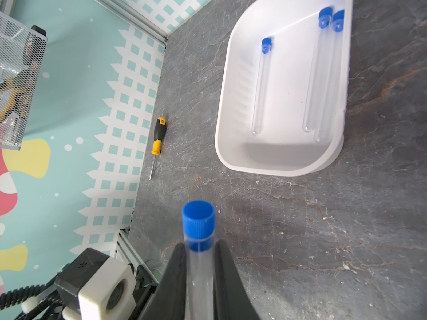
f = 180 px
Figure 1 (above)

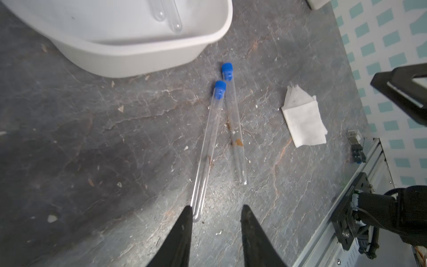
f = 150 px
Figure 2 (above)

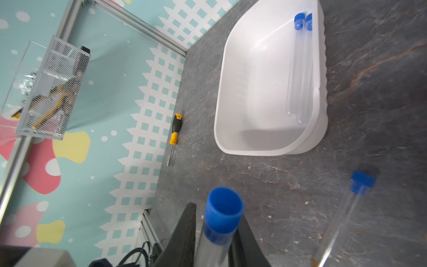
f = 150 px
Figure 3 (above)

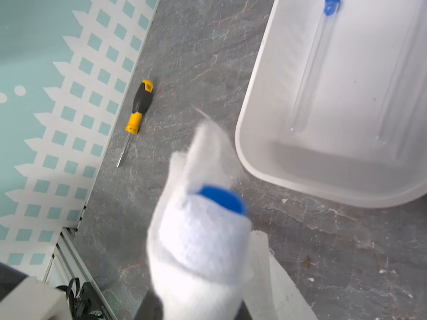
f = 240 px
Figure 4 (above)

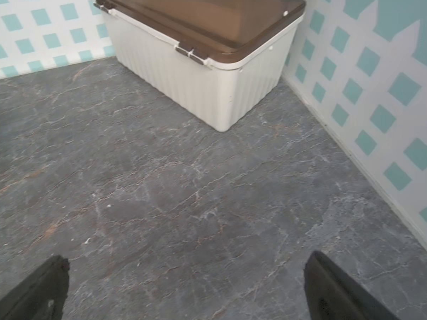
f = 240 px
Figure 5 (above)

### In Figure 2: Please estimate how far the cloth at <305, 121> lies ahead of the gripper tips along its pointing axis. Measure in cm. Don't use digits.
Eighteen centimetres

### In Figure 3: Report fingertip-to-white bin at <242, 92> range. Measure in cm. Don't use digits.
Twenty-six centimetres

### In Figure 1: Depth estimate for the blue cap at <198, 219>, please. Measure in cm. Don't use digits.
Eight centimetres

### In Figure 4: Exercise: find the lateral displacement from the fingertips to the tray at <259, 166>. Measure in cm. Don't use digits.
Right by seven centimetres

